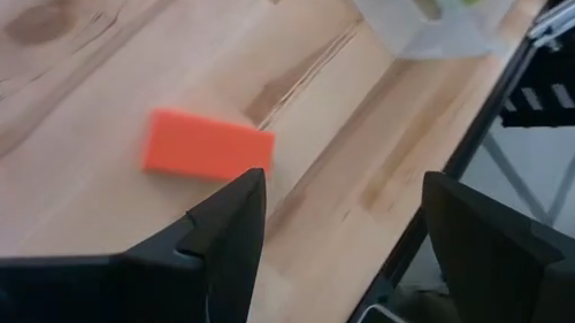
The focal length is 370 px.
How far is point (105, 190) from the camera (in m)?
0.19
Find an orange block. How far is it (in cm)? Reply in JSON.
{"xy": [207, 145], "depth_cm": 18.4}
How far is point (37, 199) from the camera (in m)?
0.17
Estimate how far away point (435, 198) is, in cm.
9.7
